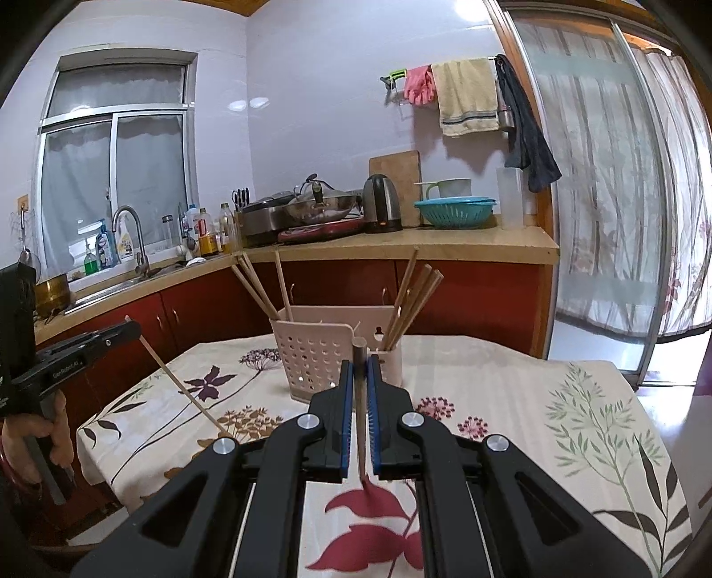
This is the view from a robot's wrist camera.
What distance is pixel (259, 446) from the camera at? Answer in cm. 7.2 cm.
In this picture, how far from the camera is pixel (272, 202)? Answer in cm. 114.3 cm.
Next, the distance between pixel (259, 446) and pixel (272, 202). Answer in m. 1.233 m.
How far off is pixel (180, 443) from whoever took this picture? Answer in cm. 31.0 cm.
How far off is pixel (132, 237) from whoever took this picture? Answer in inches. 42.2 in.
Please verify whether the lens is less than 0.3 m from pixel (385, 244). No.
